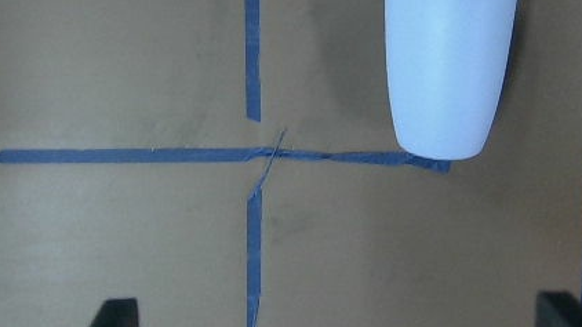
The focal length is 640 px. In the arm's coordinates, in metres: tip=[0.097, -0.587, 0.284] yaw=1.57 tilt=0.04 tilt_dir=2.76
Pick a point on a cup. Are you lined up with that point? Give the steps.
Cup: pixel (446, 21)
Going straight down, the gripper lands at: (301, 134)
Gap right in the image: about 0.081 m
Gap up in the image: about 0.073 m
Image right, in the arm's axes = (cos(yaw), sin(yaw)) = (cos(1.57), sin(1.57)) = (0.001, 1.000)
Image up, in the arm's axes = (-sin(yaw), cos(yaw)) = (-1.000, 0.001)
Move = gap right * image right + gap up * image up = 0.081 * (0.001, 1.000) + 0.073 * (-1.000, 0.001) = (-0.073, 0.081) m
Target = tip + move = (0.097, -0.587) + (-0.073, 0.081) = (0.024, -0.506) m
Length of the move = sqrt((-0.073)^2 + 0.081^2) = 0.109 m
Lined up (within 0.02 m)? 0.109 >= 0.02, so no
